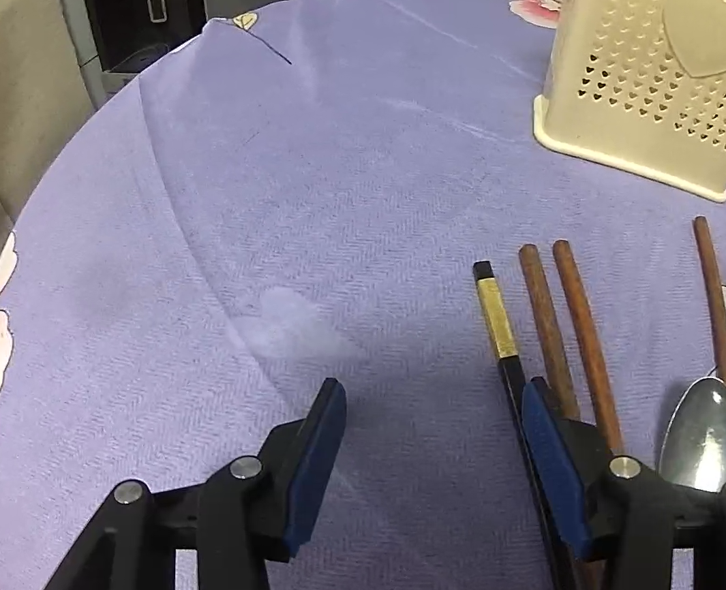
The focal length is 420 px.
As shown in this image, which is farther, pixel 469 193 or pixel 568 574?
pixel 469 193

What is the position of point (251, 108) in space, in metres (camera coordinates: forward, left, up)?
(0.227, 0.070, 0.109)

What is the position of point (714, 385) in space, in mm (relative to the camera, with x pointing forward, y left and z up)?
(99, -113, -32)

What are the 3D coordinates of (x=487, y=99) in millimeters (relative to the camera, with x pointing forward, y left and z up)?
(229, -73, 121)

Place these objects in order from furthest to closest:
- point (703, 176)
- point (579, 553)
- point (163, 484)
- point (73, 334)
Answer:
point (703, 176), point (73, 334), point (163, 484), point (579, 553)

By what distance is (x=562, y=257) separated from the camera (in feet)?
0.511

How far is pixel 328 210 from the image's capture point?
7.00 inches

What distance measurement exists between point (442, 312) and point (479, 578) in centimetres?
9.1

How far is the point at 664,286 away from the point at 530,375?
0.083m

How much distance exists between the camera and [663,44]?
12.9 cm

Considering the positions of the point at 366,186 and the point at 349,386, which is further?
the point at 366,186

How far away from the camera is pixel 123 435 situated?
0.126m

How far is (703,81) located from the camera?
5.21 inches

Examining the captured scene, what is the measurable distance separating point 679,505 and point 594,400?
0.069 m

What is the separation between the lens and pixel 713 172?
169 mm

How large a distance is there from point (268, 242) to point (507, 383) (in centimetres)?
10.7

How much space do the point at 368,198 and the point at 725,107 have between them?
0.191m

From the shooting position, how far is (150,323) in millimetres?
150

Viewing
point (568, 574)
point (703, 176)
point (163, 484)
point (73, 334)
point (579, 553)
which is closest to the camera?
point (579, 553)

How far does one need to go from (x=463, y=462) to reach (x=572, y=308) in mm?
72

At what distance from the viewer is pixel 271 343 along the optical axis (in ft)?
0.472

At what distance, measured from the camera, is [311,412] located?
0.349 ft

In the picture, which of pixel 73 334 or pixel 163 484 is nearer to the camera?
pixel 163 484
